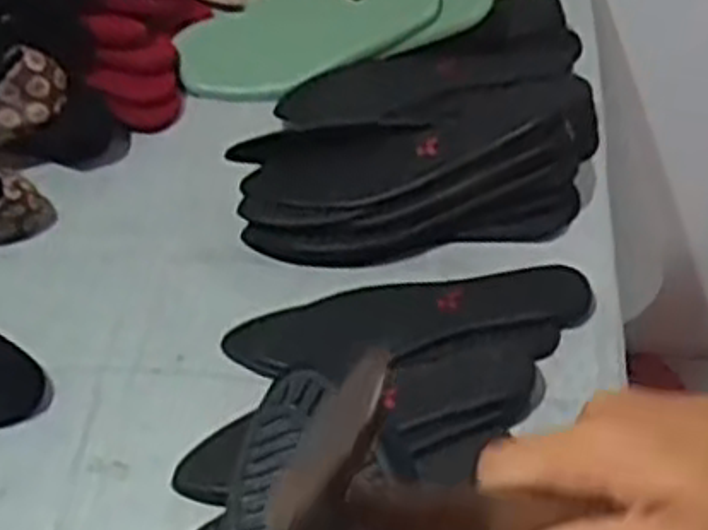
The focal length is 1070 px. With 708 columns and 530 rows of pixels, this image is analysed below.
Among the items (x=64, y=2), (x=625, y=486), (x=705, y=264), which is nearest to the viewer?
(x=625, y=486)

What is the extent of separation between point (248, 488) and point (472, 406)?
26.5 cm

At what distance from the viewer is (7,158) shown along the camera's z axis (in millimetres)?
913

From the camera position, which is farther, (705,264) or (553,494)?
(705,264)

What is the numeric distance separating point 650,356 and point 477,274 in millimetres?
927

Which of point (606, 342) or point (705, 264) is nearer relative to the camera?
point (606, 342)

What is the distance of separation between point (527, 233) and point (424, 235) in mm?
81

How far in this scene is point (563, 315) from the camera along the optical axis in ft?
2.464

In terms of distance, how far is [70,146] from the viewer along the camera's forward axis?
2.947ft

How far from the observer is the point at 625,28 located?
1196mm

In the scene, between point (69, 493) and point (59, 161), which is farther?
point (59, 161)

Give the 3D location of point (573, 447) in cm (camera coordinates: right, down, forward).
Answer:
(7.1, 5.9, 33.4)

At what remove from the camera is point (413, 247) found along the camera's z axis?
2.672 feet

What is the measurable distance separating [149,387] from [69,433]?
6.0 cm

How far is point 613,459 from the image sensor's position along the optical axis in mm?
325

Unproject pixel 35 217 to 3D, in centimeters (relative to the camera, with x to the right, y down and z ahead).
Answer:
(-23.9, -3.3, 86.0)

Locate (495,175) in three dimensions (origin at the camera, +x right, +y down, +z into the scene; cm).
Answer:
(10.7, -6.7, 80.0)

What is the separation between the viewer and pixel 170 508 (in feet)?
2.284

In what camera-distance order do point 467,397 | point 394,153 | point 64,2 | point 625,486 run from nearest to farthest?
point 625,486 → point 467,397 → point 394,153 → point 64,2

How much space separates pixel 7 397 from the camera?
30.42 inches

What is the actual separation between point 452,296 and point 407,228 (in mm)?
67

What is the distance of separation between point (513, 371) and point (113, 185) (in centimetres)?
37.0

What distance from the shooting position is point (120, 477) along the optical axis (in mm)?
715
